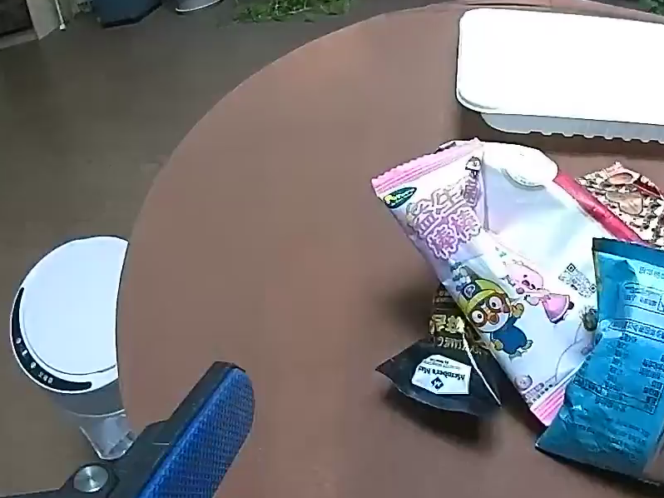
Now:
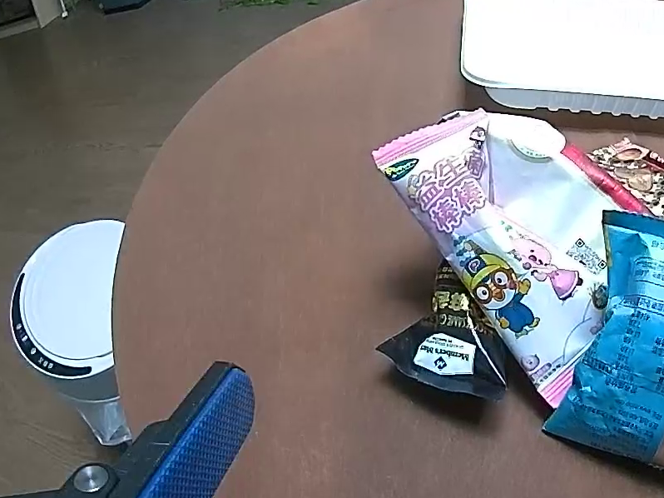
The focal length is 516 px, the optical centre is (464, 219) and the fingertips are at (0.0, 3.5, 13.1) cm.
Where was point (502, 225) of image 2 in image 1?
[497, 251]
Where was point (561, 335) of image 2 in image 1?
[553, 356]
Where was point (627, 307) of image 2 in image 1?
[616, 330]
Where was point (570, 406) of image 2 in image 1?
[562, 424]
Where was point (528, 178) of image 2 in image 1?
[522, 205]
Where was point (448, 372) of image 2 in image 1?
[444, 392]
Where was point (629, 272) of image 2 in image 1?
[618, 297]
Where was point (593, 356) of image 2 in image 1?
[583, 376]
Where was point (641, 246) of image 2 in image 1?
[629, 272]
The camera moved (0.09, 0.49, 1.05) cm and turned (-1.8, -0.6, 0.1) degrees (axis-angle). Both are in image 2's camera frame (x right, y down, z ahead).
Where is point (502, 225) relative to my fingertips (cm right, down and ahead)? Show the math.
Same point in image 1: (497, 251)
Lens distortion: small
Without the rotation = (497, 251) rotated by (1.8, 0.6, -0.1) degrees = (502, 235)
Disparity in y = 235 - 225 = 10 px
Pixels from centre = 235 - 219 = 16 px
Depth = (focal length × move down - pixels from centre × move ahead) / disparity = (516 × 0.49 - 16 × 1.05) / 10 = (252.84 - 16.8) / 10 = 236.04 / 10 = 23.6 cm
Right of the camera = (x - centre x) × depth / focal length = (502 - 464) × 23.6 / 516 = 1.7 cm
Down from the camera = (y - centre y) × depth / focal length = (225 - 219) × 23.6 / 516 = 0.3 cm
Offset = (right, down, depth) - fingertips = (1.7, 0.3, 23.6) - (0.0, 3.5, 13.1) = (1.7, -3.2, 10.5) cm
Between the fingers? no
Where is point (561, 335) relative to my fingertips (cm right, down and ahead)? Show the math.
Same point in image 1: (553, 356)
Lens distortion: small
Without the rotation = (553, 356) rotated by (1.8, 0.6, -0.1) degrees = (558, 339)
Disparity in y = 339 - 335 = 4 px, too small to triangulate
Depth by eye ≈ 23.0 cm
Right of the camera ≈ 4.4 cm
Down from the camera ≈ 5.3 cm
Offset = (right, down, depth) - fingertips = (4.4, 5.3, 23.0) - (0.0, 3.5, 13.1) = (4.4, 1.8, 9.9) cm
Between the fingers? no
